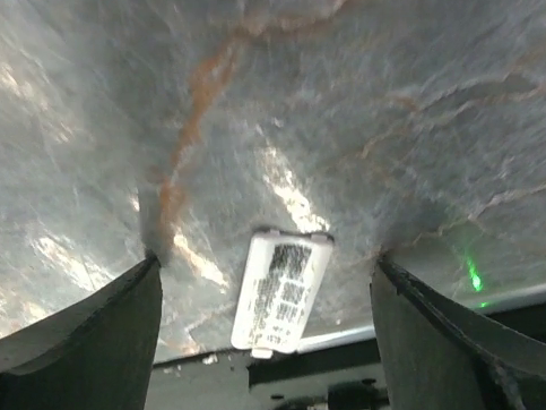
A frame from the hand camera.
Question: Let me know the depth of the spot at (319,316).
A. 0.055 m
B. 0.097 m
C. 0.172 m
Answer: C.

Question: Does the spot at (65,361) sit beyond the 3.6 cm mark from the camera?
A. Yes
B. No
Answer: A.

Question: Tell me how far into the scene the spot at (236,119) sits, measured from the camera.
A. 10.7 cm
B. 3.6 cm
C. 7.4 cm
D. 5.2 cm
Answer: A.

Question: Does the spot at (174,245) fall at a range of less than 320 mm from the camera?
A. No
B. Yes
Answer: B.

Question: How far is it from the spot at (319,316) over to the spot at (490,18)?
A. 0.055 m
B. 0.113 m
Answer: B.

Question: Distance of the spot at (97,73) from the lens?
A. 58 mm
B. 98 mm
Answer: B.

